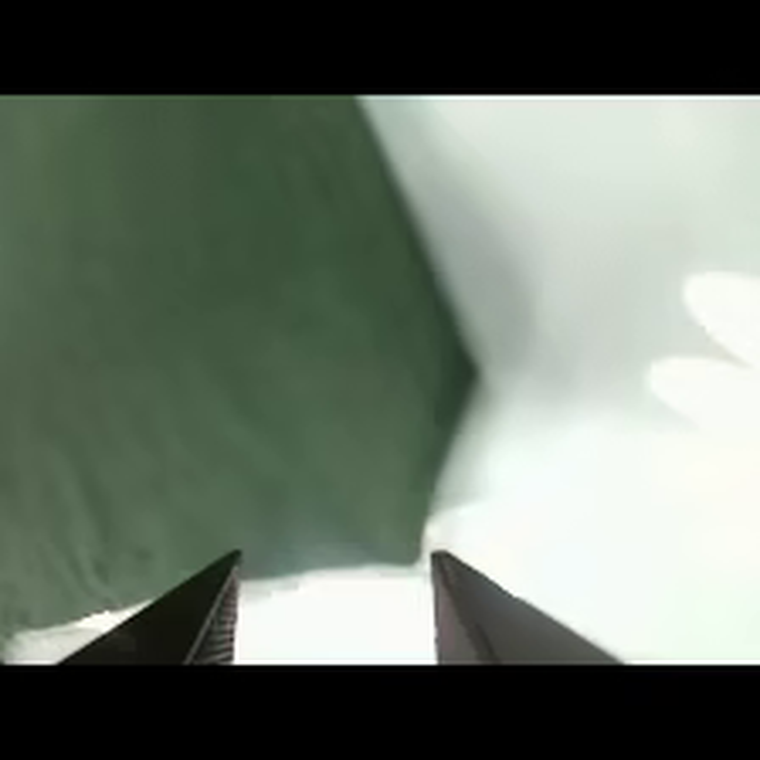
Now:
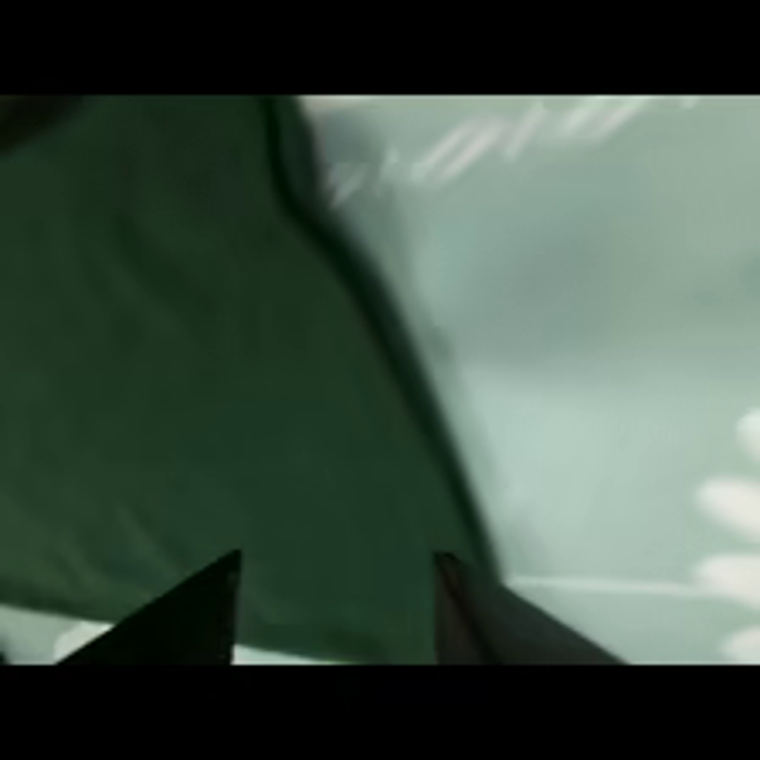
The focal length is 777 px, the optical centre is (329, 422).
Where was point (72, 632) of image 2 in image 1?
[81, 631]
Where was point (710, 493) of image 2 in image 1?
[670, 372]
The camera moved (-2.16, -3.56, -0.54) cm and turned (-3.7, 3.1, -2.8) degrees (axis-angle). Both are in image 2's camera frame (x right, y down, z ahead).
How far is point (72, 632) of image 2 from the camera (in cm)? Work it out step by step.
Same point in image 1: (81, 631)
Lens distortion: small
Without the rotation = (81, 631) rotated by (3.7, -3.1, 2.8) degrees = (29, 568)
Parallax in y = 568 - 632 = -64 px
Pixels from centre = 568 - 422 = 146 px
Depth = (focal length * move down - pixels from centre * move ahead) / parallax = (777 * (-3.56) - 146 * (-0.54)) / (-64) = (-2766.12 - (-78.84)) / (-64) = -2687.28 / (-64) = 42.0 cm
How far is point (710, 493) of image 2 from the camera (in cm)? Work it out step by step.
Same point in image 1: (670, 372)
Lens distortion: small
Without the rotation = (670, 372) rotated by (3.7, -3.1, 2.8) degrees = (626, 338)
Parallax in y = 338 - 493 = -155 px
Pixels from centre = 338 - 422 = -84 px
Depth = (focal length * move down - pixels from centre * move ahead) / parallax = (777 * (-3.56) - (-84) * (-0.54)) / (-155) = (-2766.12 - 45.36) / (-155) = -2811.48 / (-155) = 18.1 cm
